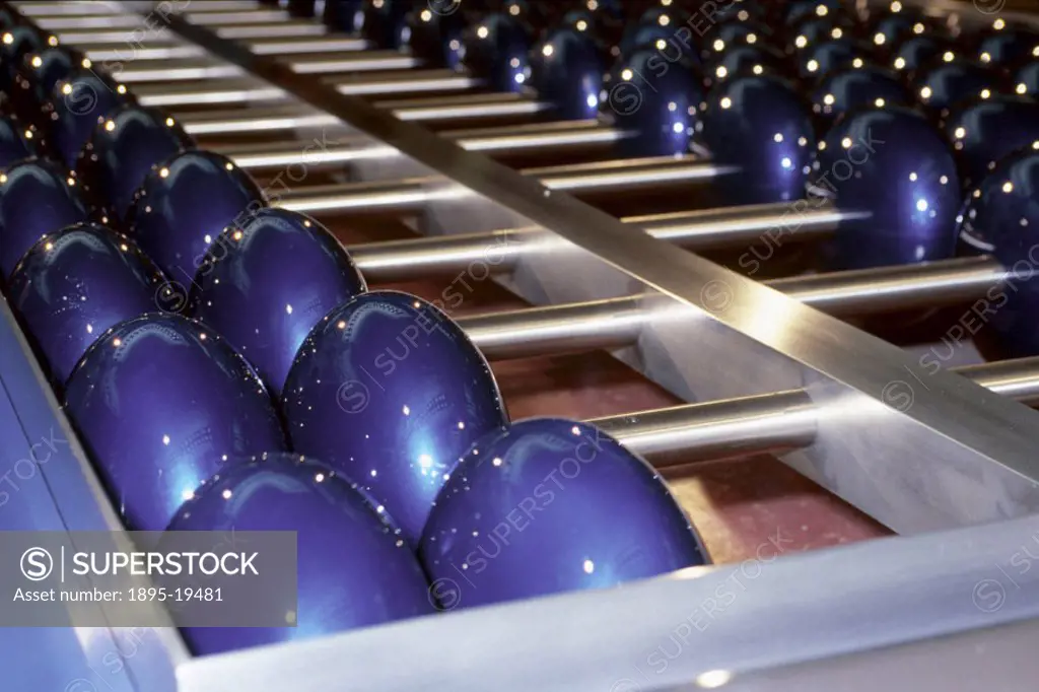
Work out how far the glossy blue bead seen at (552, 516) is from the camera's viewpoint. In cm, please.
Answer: 16.7
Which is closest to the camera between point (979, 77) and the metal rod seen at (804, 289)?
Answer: metal rod seen at (804, 289)
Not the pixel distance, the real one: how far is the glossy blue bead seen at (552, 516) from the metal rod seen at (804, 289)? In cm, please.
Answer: 8.7
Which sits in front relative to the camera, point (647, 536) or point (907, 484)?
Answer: point (647, 536)
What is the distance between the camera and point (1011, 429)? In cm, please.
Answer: 18.9
